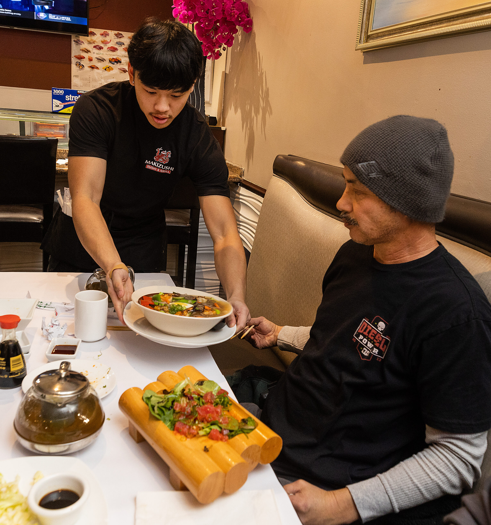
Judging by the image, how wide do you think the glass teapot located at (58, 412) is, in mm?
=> around 149 mm
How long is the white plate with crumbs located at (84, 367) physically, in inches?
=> around 6.5 in
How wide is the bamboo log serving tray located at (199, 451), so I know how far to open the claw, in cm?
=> around 17.1 cm
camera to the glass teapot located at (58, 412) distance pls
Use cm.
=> around 117.8 cm
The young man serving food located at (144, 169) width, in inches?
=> around 17.1 in
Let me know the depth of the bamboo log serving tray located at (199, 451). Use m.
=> around 1.150 m
